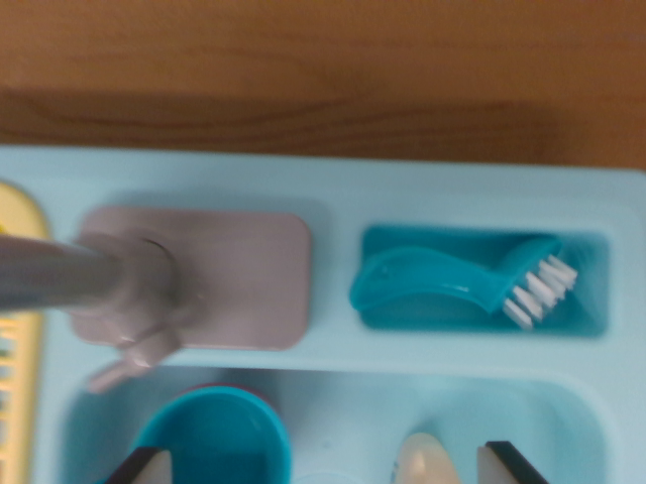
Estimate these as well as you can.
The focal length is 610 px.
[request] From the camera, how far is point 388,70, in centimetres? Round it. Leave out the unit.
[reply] 34
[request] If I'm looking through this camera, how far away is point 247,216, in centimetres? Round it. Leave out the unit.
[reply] 22
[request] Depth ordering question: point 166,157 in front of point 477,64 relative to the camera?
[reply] yes
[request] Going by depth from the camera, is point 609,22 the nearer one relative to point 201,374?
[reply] no
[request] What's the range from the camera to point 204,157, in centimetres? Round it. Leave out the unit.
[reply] 24
